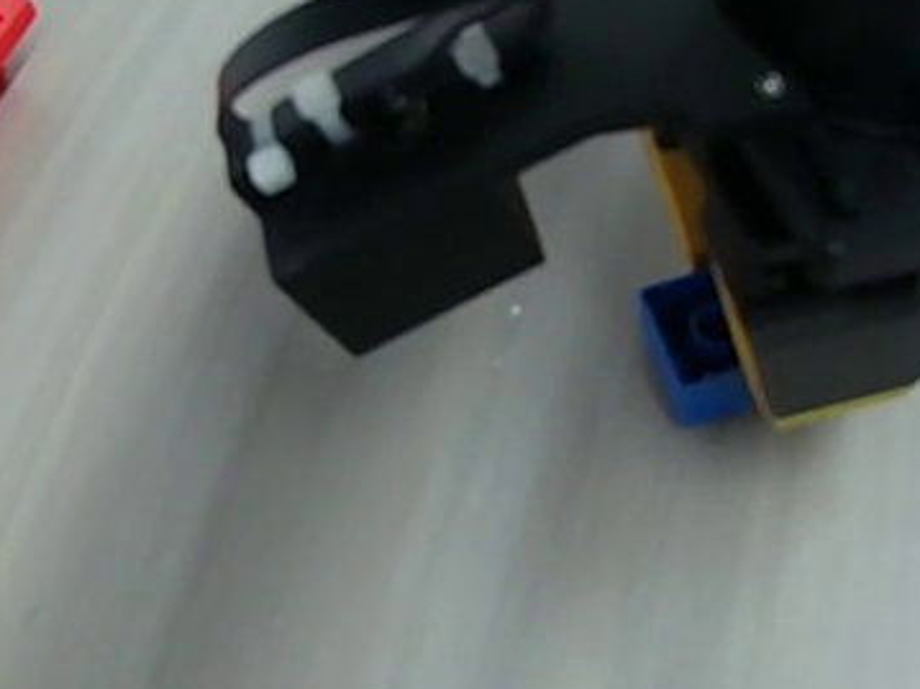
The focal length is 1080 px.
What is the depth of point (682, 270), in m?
0.295
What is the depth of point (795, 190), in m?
0.169
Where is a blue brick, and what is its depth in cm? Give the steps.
Pixel: (685, 329)
Endpoints: (668, 280), (715, 421)
Size in the image = √((715 − 668)² + (421 − 280)²) = 149 px
True size ≈ 3.7 cm
Depth = focal length × true size ÷ size in the image = 1080 × 3.7 ÷ 149 = 26.8 cm
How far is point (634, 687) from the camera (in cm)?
23.9
